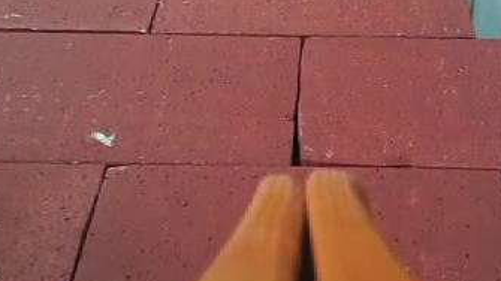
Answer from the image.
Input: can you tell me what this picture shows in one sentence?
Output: two orange gripper fingers are reaching over a surface of dark red rectangular bricks with narrow gaps between them and a small white fleck on one.
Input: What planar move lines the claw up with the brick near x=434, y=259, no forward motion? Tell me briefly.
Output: 6.9 cm to the right and 18.0 cm down.
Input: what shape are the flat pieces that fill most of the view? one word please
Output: rectangular
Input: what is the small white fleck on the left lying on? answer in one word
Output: brick
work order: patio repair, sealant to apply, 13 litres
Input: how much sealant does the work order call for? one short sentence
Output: it calls for 13 litres of sealant.
